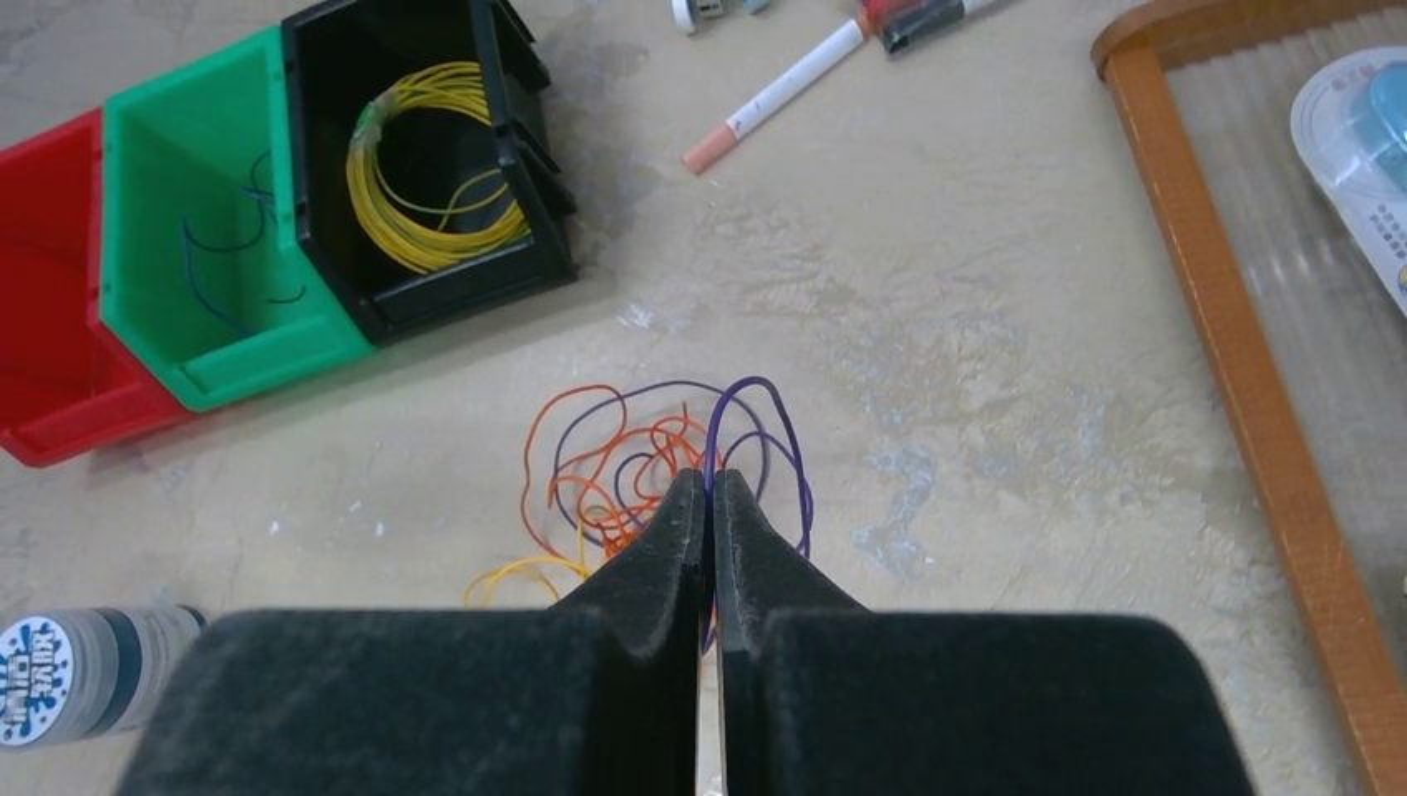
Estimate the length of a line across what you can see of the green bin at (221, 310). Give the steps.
True size ≈ 18.6 cm
Edges: (162, 77), (254, 394)
Apparent size = sqrt((254 - 162)^2 + (394 - 77)^2) = 330 px
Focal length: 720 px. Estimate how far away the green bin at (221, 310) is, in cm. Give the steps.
Depth = focal length * true size / apparent size = 720 * 18.6 / 330 = 40.6 cm
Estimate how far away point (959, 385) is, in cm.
33.4
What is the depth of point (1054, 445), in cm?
31.8
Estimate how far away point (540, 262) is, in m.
0.360
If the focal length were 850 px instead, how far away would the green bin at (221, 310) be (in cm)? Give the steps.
Depth = focal length * true size / apparent size = 850 * 18.6 / 330 = 47.9 cm
